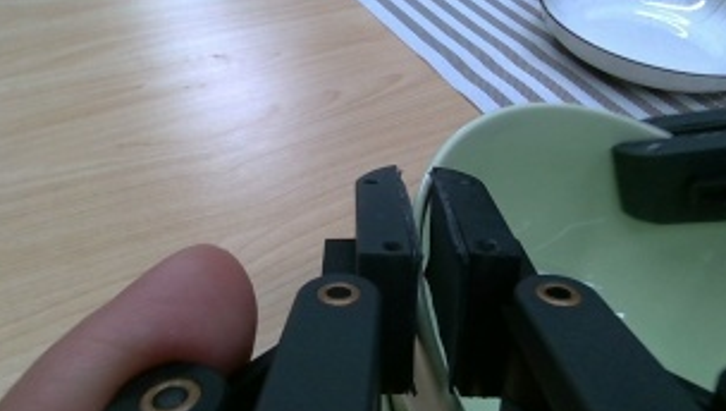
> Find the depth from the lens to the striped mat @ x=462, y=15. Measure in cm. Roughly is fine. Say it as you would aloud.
Forty-three centimetres.
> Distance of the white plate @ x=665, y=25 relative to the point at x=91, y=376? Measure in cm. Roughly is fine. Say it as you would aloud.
Forty-nine centimetres.
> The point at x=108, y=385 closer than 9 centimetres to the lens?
Yes.
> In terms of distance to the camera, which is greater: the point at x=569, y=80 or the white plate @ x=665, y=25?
The white plate @ x=665, y=25.
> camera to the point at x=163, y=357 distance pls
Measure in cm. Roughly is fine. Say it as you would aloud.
Seven centimetres.
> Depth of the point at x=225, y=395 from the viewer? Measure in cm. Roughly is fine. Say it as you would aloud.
Six centimetres.
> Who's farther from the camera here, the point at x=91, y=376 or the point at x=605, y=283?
The point at x=605, y=283.
